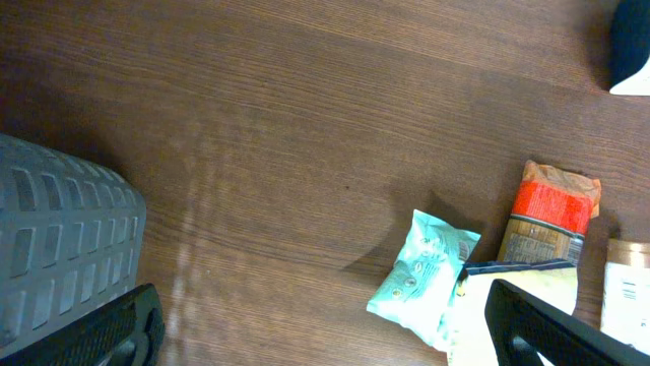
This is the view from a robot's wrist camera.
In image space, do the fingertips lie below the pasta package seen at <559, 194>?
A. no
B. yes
B
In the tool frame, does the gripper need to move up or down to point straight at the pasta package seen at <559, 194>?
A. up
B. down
B
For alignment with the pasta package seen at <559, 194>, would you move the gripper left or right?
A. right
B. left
A
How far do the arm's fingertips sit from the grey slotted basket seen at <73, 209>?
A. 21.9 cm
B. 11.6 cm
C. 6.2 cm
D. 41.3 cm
A
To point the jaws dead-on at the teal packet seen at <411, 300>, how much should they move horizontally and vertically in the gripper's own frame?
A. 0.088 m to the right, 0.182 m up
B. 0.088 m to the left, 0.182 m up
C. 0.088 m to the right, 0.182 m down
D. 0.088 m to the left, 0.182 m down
C
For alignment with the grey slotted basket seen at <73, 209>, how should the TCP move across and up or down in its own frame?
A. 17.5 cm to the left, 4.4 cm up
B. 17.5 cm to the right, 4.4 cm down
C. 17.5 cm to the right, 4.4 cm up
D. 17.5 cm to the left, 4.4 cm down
D
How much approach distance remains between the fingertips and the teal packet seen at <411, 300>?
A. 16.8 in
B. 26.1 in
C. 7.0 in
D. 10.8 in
C
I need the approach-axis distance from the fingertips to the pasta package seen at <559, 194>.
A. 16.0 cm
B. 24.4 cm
B
